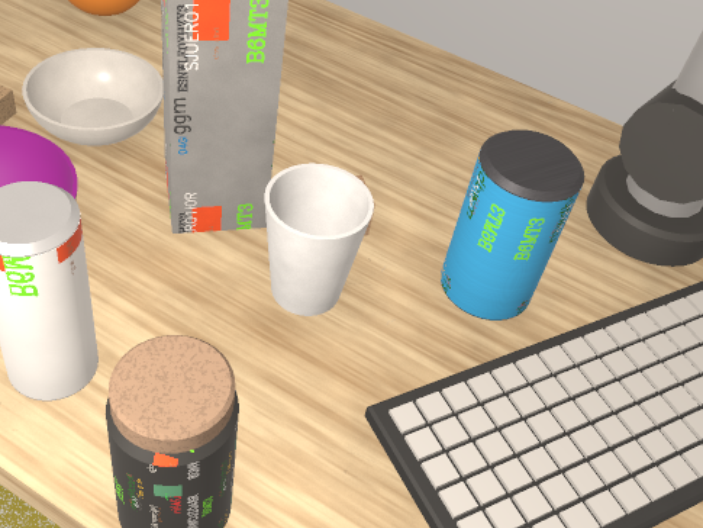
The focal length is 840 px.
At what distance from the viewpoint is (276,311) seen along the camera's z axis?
56.8 cm

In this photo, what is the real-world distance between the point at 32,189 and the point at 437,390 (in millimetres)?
265

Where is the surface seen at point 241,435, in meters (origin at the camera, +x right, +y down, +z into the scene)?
(-0.065, 0.102, 0.501)

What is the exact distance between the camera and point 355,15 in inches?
32.90

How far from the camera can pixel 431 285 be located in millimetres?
604

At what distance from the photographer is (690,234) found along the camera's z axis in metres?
0.63

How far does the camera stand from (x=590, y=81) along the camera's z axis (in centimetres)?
101.8

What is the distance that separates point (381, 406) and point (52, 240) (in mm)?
218

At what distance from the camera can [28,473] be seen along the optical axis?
466mm

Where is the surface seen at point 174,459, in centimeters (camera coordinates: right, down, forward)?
(-7.8, 8.6, 37.2)

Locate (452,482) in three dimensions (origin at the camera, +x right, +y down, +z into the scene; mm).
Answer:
(58, 124, 485)

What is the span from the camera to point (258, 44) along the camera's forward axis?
0.50 m

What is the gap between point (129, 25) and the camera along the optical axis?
30.34 inches

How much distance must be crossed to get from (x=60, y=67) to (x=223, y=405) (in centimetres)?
41.2

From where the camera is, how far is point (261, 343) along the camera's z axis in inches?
21.59

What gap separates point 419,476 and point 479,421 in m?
0.05
